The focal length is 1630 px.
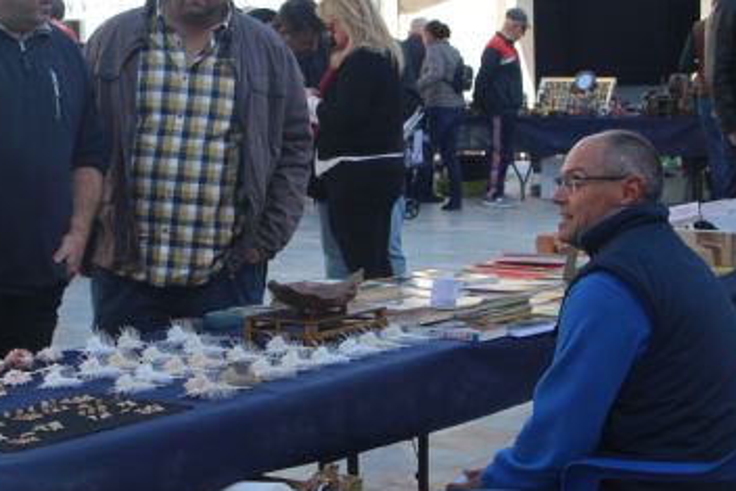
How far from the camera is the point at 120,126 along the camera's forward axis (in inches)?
171

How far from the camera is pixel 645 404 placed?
3.10 metres

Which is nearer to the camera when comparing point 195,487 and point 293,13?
point 195,487

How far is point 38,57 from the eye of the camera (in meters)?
3.99

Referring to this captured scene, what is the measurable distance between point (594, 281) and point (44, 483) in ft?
3.53

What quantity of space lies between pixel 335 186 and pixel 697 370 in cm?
360

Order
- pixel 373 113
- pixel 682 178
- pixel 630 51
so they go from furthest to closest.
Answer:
pixel 630 51 > pixel 682 178 > pixel 373 113

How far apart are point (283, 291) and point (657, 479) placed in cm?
106

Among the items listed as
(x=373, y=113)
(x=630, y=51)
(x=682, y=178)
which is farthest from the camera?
(x=630, y=51)

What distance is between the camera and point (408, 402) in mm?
3613

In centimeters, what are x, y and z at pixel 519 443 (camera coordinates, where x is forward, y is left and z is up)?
(325, -30, -39)

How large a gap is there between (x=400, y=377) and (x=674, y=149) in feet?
33.0

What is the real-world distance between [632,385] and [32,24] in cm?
173

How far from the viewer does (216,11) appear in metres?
4.27

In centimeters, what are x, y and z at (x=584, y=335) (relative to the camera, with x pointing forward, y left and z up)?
(304, -40, -17)

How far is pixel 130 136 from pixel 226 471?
1460 millimetres

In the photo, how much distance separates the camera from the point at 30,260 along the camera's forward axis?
3980 mm

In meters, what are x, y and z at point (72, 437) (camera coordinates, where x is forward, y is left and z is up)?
(2.86, 0.52, -0.34)

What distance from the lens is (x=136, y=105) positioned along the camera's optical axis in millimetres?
4345

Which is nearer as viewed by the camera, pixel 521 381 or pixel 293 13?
pixel 521 381

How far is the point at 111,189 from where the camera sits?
14.3 feet

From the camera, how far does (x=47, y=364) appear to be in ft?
11.7

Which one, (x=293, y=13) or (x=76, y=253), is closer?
(x=76, y=253)
